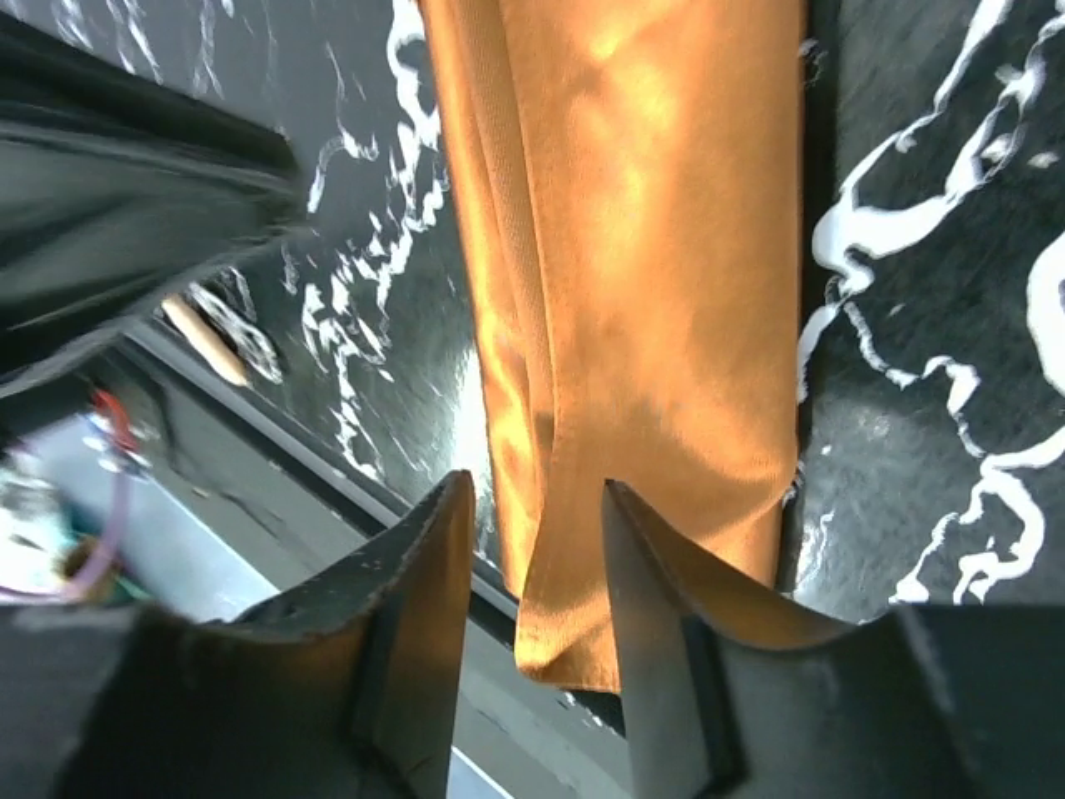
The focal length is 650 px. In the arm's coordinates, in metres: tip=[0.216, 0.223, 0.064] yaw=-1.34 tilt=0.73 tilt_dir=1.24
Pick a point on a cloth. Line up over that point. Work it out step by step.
Cloth: pixel (623, 140)
Where the gripper would land: (607, 431)
Error right in the picture ≈ -0.003 m
Error up in the picture ≈ 0.071 m
Picture right, in the arm's axes = (cos(yaw), sin(yaw)) = (cos(-1.34), sin(-1.34)) = (0.229, -0.973)
Picture up, in the arm's axes = (-sin(yaw), cos(yaw)) = (0.973, 0.229)
Move = error right · picture right + error up · picture up = -0.003 · (0.229, -0.973) + 0.071 · (0.973, 0.229) = (0.068, 0.019) m
Goal = tip + move = (0.216, 0.223) + (0.068, 0.019) = (0.284, 0.242) m
Length of the move = √(0.068² + 0.019²) = 0.071 m
Lined up already (within 0.02 m)? 0.071 ≥ 0.02, so no
